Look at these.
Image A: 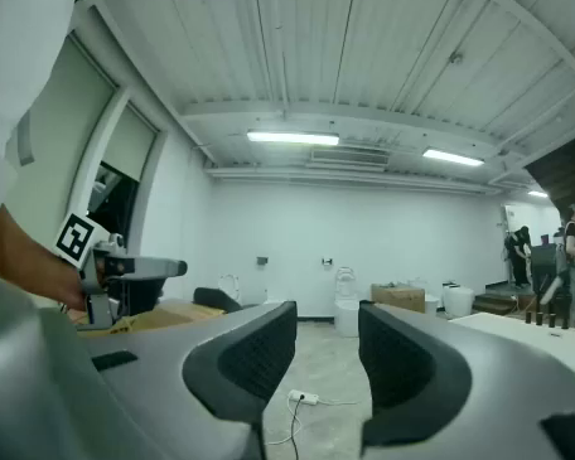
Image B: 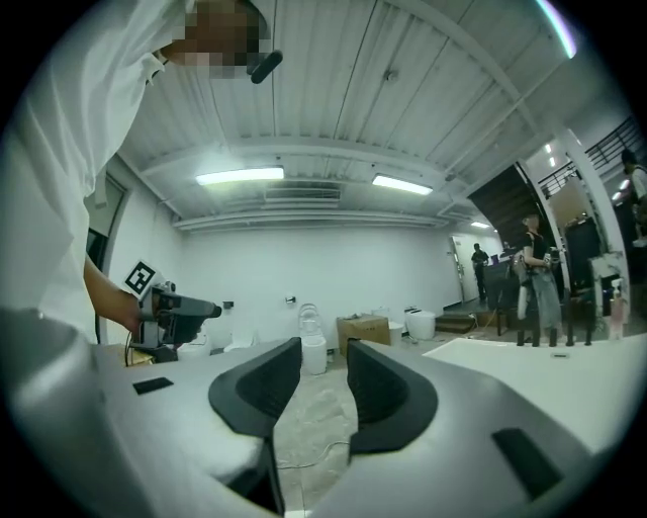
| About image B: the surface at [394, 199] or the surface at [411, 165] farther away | the surface at [394, 199] |
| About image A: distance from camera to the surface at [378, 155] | 8.5 ft |
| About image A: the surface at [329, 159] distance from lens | 9.3 ft |
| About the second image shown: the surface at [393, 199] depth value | 9.8 ft |
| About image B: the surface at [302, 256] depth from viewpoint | 9.6 ft |
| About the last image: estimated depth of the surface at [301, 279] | 9.2 ft |
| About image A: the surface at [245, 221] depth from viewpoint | 11.8 ft |
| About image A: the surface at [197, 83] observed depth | 6.0 ft |
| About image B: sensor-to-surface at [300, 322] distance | 7.8 ft |
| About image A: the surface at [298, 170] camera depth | 10.2 ft |
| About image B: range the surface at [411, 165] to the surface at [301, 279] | 8.6 ft |
